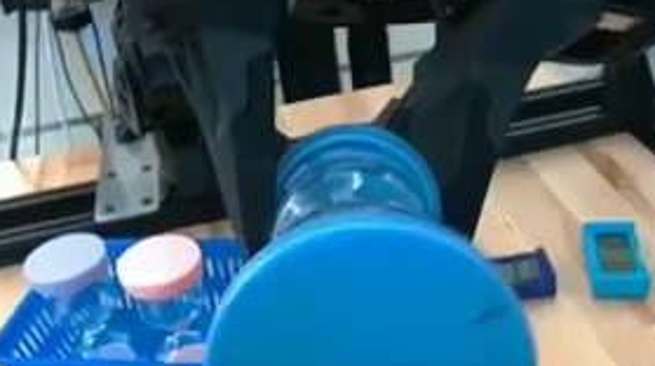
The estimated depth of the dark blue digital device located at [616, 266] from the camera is 49.4 cm.
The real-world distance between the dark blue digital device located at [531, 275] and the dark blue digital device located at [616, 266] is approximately 5.6 cm.
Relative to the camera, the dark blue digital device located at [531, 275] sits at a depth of 49.2 cm.
